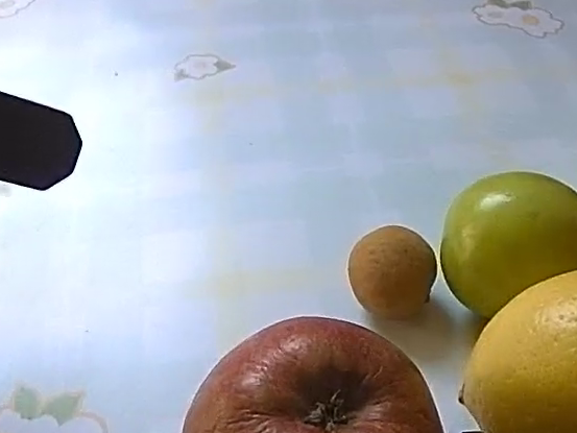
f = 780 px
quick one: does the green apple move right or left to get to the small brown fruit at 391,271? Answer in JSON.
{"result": "left"}
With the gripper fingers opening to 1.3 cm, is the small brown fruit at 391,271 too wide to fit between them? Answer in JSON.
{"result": true}
